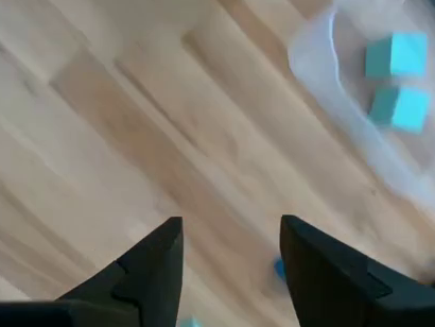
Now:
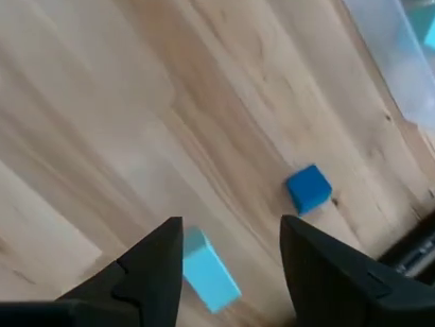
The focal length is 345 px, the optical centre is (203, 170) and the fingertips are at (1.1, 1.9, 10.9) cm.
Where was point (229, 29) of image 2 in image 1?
[201, 133]
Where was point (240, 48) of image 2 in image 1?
[213, 147]
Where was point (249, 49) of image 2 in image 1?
[221, 145]
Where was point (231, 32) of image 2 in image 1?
[204, 135]
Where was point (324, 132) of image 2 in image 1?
[308, 213]
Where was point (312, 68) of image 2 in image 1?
[286, 155]
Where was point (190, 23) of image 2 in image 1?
[164, 134]
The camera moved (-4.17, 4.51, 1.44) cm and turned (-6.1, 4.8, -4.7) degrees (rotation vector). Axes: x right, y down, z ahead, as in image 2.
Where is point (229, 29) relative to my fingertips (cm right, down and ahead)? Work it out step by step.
Same point in image 1: (201, 133)
Lens distortion: small
Corrected for the turn = (201, 133) rotated by (6.1, -4.8, 4.7) degrees = (176, 94)
Parallax in y = 94 - 29 = 65 px
Pixels from centre = 94 - 170 = -76 px
Depth = (focal length × move down - pixels from centre × move ahead) / parallax = (345 × 4.51 - (-76) × 1.44) / 65 = (1555.95 - (-109.44)) / 65 = 1665.39 / 65 = 25.6 cm
Right of the camera = (x - centre x) × depth / focal length = (229 - 203) × 25.6 / 345 = 1.9 cm
Down from the camera = (y - centre y) × depth / focal length = (29 - 170) × 25.6 / 345 = -10.5 cm
From the fingertips = (right, down, depth) - fingertips = (1.9, -10.5, 25.6) - (1.1, 1.9, 10.9) = (0.8, -12.4, 14.7) cm
Would the fingertips close on that exact spot? no
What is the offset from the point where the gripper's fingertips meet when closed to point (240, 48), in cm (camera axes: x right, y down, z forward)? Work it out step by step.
Same point in image 1: (213, 147)
Lens distortion: small
Corrected for the turn = (213, 147) rotated by (6.1, -4.8, 4.7) degrees = (187, 109)
Parallax in y = 109 - 48 = 61 px
Pixels from centre = 109 - 170 = -61 px
Depth = (focal length × move down - pixels from centre × move ahead) / parallax = (345 × 4.51 - (-61) × 1.44) / 61 = (1555.95 - (-87.84)) / 61 = 1643.79 / 61 = 26.9 cm
Right of the camera = (x - centre x) × depth / focal length = (240 - 203) × 26.9 / 345 = 2.9 cm
Down from the camera = (y - centre y) × depth / focal length = (48 - 170) × 26.9 / 345 = -9.5 cm
From the fingertips = (right, down, depth) - fingertips = (2.9, -9.5, 26.9) - (1.1, 1.9, 10.9) = (1.8, -11.4, 16.0) cm
Would the fingertips close on that exact spot? no
